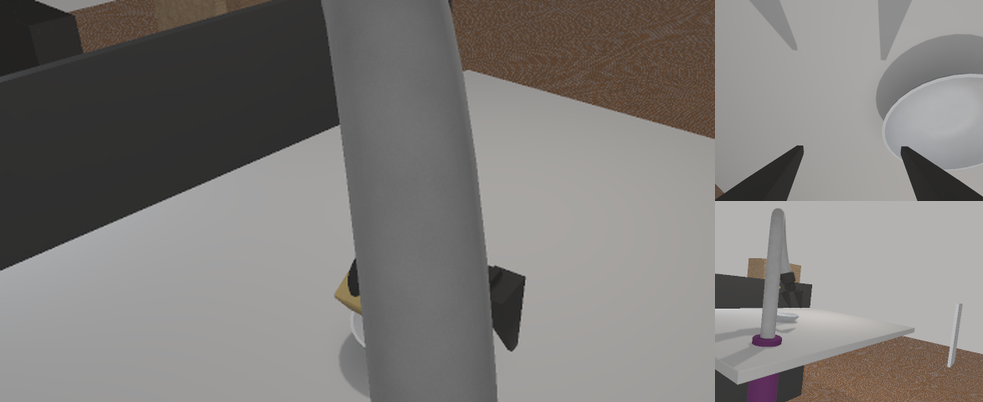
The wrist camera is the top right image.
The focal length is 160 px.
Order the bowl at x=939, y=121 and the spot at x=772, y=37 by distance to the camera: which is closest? The spot at x=772, y=37, by the look of it.
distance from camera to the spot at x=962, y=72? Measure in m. Approximately 0.162 metres.
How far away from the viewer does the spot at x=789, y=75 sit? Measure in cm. I'd say 19.3 centimetres.
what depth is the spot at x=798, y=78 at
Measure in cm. I'd estimate 19.4 centimetres.
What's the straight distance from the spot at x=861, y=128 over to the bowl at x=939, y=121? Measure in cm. Best guess: 9.7 centimetres.
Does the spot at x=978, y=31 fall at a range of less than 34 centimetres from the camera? Yes
